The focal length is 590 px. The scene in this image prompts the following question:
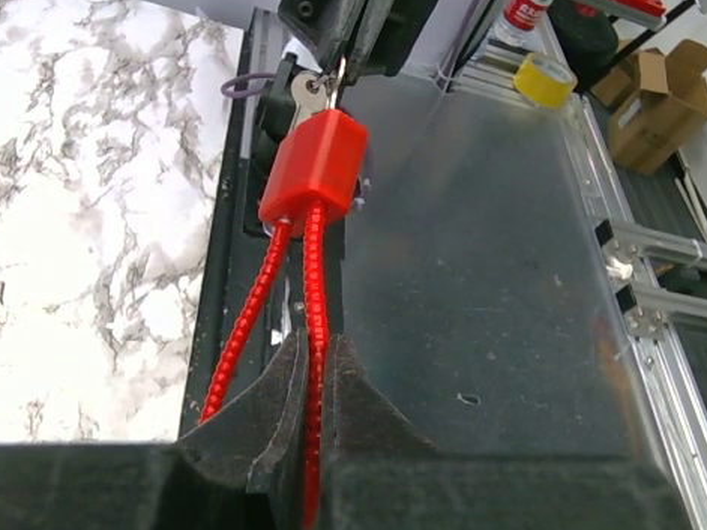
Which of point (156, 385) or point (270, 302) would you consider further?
point (270, 302)

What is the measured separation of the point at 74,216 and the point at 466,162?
1.665 ft

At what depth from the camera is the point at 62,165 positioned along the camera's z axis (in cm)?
59.2

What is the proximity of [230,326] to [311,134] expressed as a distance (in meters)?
0.406

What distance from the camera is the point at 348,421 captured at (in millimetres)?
89

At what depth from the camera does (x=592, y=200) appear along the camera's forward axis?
867 millimetres

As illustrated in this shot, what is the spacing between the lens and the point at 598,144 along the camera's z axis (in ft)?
3.123

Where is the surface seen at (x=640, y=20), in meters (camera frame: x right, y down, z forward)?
(0.636, -0.542, 1.309)

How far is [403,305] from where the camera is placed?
0.641 meters

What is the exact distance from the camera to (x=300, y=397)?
0.102m

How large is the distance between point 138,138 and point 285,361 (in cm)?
59.1

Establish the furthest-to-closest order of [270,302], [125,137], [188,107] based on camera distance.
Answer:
[188,107]
[125,137]
[270,302]

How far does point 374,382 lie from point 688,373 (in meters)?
0.433

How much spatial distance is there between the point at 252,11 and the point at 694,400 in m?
0.779

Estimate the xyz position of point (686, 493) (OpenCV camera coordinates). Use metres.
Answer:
(0.363, 0.249, 0.634)

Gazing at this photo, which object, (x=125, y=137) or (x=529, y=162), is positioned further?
(x=529, y=162)

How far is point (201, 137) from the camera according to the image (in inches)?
26.79

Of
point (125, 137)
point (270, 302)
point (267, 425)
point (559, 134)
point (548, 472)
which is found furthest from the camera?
point (559, 134)

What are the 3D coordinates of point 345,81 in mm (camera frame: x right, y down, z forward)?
(-3, -61, 198)

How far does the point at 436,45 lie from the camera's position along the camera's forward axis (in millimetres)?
888

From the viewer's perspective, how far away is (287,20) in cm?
24.7

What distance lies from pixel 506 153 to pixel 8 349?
26.85 inches
